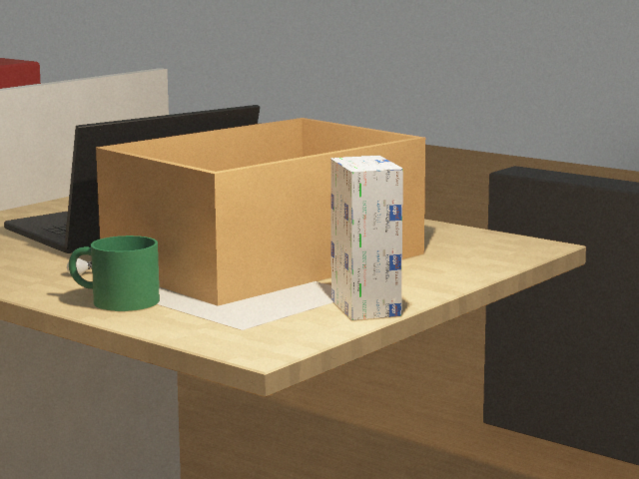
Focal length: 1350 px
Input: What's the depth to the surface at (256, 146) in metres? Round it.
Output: roughly 2.0 meters
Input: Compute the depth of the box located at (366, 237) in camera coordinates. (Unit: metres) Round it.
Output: roughly 1.6 meters
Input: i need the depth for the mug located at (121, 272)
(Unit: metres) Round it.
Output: roughly 1.7 meters
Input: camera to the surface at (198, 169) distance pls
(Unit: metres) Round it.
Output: roughly 1.7 meters
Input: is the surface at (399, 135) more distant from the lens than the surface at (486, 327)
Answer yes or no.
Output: no
